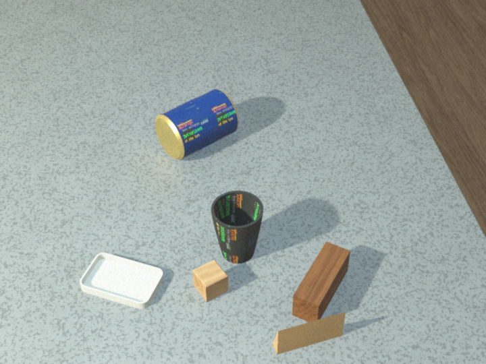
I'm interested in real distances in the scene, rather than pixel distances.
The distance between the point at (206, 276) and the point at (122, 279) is 11.6 cm.
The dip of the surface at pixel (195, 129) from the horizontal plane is 55°.
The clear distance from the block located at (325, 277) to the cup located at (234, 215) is 8.0 cm.
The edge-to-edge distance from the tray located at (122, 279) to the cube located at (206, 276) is 4.1 cm.
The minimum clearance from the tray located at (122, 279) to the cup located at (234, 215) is 8.2 cm.
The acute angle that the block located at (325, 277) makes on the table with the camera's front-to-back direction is 29°.
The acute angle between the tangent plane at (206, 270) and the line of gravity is 90°.
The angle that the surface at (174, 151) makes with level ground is 90°.
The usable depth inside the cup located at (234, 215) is 7.9 cm.
